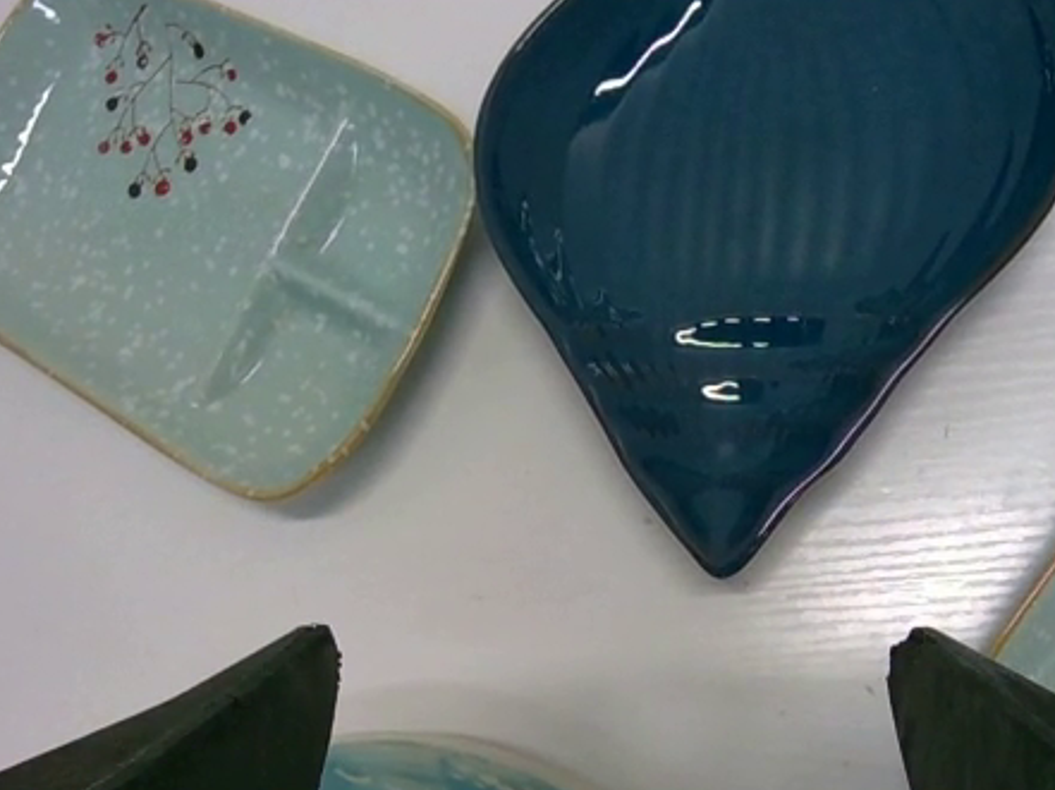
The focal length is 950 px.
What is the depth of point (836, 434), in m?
0.230
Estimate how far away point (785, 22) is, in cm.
26.6
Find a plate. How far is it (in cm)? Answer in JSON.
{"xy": [178, 202], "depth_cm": 33.3}
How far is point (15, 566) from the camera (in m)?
0.329
